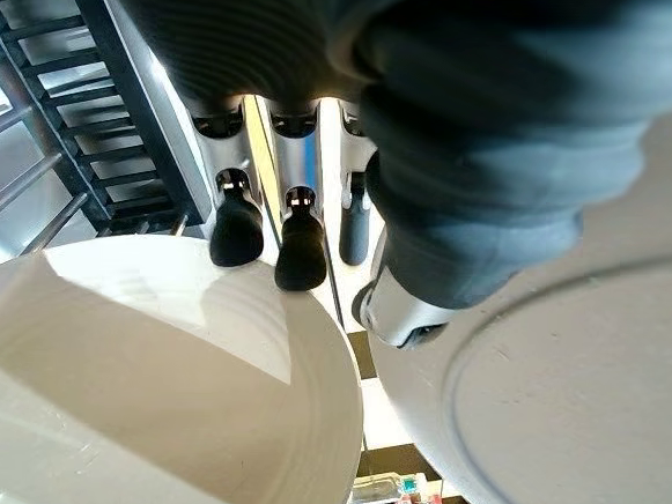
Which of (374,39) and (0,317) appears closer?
(374,39)

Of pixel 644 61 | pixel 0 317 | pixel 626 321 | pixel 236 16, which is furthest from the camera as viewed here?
pixel 0 317

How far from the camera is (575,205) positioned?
61 mm

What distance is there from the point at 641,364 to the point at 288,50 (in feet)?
0.408

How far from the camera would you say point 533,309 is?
110 millimetres

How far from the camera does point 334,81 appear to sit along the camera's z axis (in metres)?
0.079

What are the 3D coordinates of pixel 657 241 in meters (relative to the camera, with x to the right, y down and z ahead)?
(0.078, -0.002, 0.089)

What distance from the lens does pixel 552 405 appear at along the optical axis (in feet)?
0.397

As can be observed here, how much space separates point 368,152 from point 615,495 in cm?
14.8

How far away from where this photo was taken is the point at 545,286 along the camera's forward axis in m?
0.106

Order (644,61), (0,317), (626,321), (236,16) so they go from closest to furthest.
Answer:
(644,61)
(236,16)
(626,321)
(0,317)

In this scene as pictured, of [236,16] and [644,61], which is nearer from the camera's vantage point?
[644,61]

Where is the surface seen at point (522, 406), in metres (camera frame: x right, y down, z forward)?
(0.066, 0.055, 0.126)

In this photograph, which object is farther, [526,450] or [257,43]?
[526,450]

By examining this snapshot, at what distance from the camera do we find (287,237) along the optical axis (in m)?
0.142

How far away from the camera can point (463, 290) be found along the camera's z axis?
0.256 feet

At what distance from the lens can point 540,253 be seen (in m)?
0.067

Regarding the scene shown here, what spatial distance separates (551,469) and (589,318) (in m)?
0.066

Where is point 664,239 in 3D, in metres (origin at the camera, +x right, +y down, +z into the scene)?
(0.079, -0.003, 0.088)

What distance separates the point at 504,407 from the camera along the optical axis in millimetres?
130

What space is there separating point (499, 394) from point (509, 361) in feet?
0.054

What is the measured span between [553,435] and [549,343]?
3.9 cm

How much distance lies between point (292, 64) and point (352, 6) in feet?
0.095
